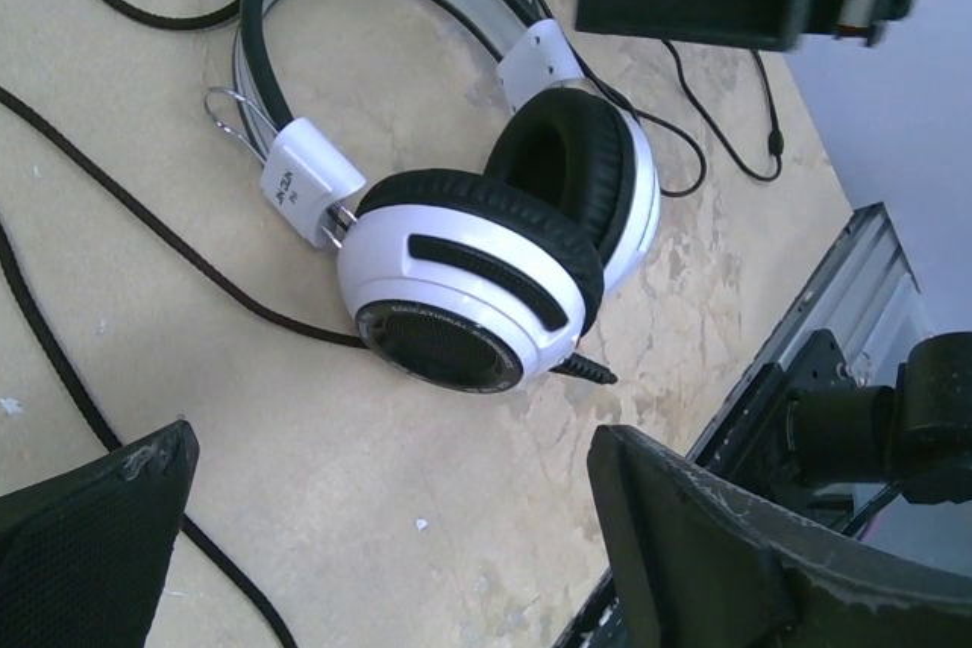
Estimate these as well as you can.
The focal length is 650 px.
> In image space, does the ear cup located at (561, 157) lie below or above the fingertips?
In the 2D image, the ear cup located at (561, 157) is above the fingertips.
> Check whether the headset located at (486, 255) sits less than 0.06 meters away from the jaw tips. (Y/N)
N.
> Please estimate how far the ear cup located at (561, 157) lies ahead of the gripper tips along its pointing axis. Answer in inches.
The ear cup located at (561, 157) is 6.2 inches ahead.
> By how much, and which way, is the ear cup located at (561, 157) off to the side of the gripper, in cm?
5.9 centimeters to the right, more or less.
